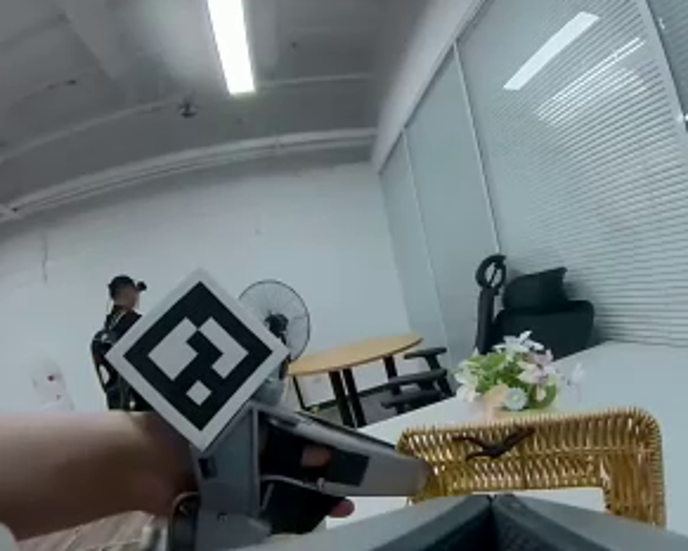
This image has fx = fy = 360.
Operator: Tell me the distance from the viewpoint to the lid at (542, 443). Measure in m.
Robot: 0.172
Operator: Tell me the distance from the viewpoint to pixel (462, 367). Measure in m.
Robot: 0.594
Operator: Tell me the distance from the viewpoint to pixel (377, 374). Measure in m.
Robot: 3.536
